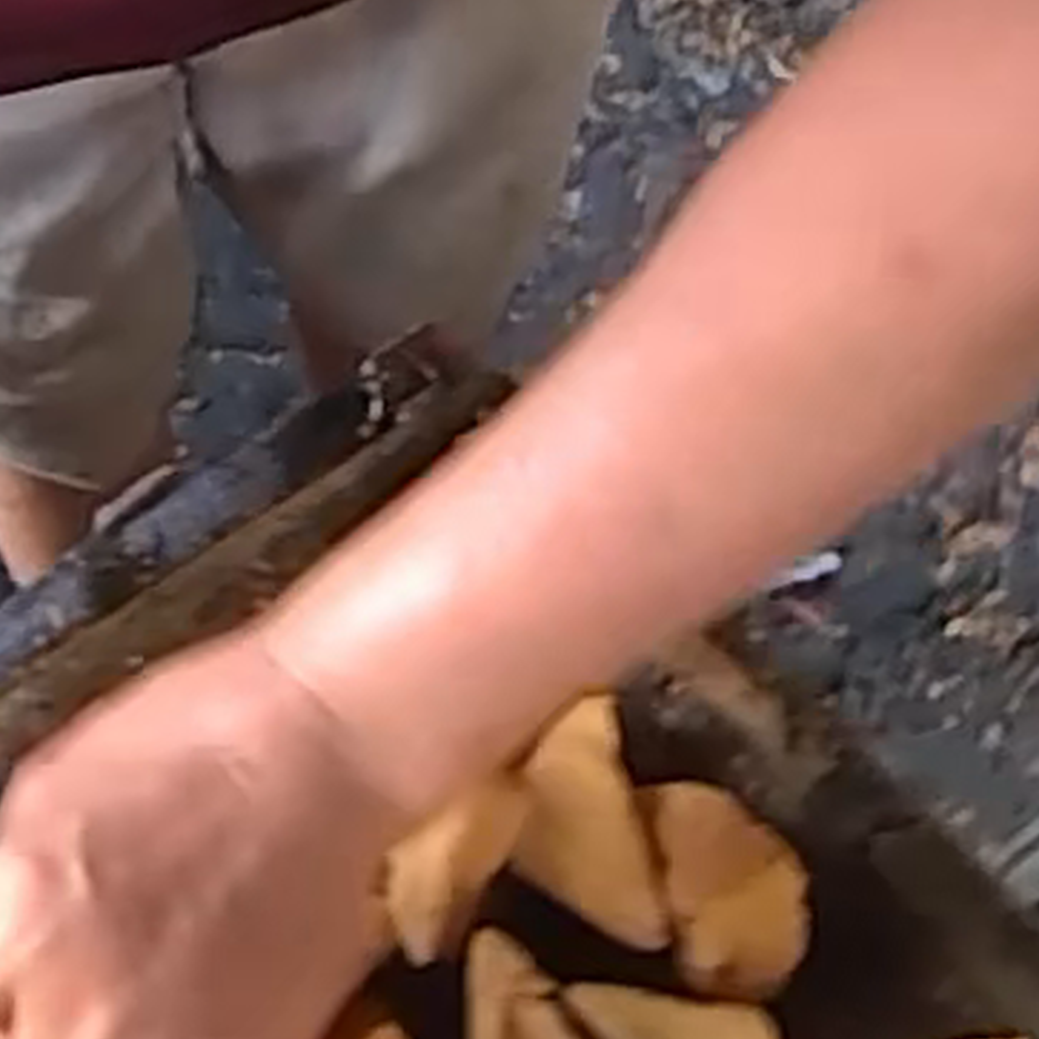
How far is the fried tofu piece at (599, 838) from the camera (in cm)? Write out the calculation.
Endpoints: (586, 697), (653, 951)
Actual span ≈ 7.3 cm
Apparent span = √((653 − 586)² + (951 − 697)²) = 263 px
Focal length ≈ 1700 px
Distance from the camera = focal length × actual span ÷ apparent span = 1700 × 7.3 ÷ 263 = 47.2 cm
